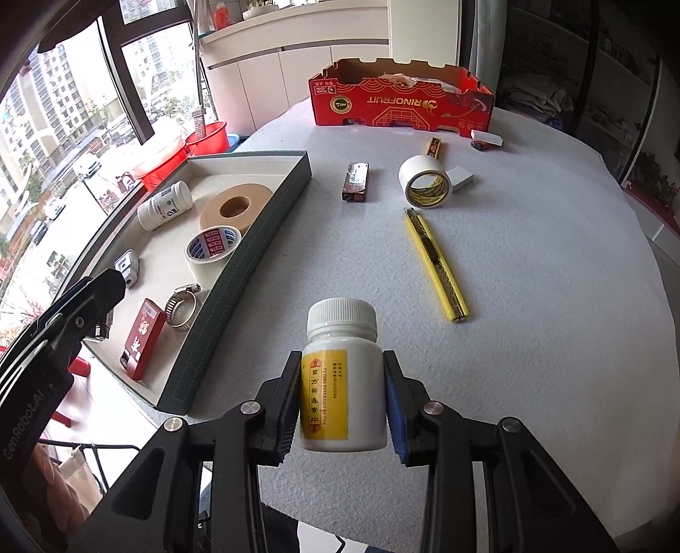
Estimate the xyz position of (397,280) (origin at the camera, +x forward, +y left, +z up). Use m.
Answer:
(0.206, -0.043, 0.009)

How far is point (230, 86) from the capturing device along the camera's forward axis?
3.558 ft

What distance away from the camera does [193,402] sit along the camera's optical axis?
0.534 feet

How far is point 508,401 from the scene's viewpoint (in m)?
0.147

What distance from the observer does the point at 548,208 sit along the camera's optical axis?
0.803ft

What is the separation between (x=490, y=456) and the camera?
61 mm

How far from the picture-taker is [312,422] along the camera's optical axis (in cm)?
8.5

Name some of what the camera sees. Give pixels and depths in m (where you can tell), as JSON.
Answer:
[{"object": "open red cardboard fruit box", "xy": [402, 104], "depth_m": 0.318}, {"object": "small dark red packet", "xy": [355, 182], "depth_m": 0.259}, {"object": "yellow utility knife", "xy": [435, 264], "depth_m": 0.204}, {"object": "flat red box", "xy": [142, 337], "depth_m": 0.170}, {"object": "yellow core", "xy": [425, 182]}, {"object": "cream floor", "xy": [157, 263], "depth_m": 0.233}]

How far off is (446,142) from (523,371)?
33.2 cm

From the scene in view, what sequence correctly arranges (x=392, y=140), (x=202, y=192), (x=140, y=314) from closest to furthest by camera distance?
(x=140, y=314) < (x=202, y=192) < (x=392, y=140)

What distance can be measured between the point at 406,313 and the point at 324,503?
146 mm

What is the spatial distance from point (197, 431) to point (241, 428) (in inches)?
0.76

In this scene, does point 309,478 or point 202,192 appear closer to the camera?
point 309,478

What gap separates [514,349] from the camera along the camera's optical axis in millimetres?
166

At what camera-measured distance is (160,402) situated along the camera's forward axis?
12.8 centimetres

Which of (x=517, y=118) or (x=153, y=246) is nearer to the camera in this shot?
(x=153, y=246)

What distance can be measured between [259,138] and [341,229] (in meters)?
0.277

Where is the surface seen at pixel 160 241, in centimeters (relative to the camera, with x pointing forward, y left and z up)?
(25.2, 21.6, 5.8)
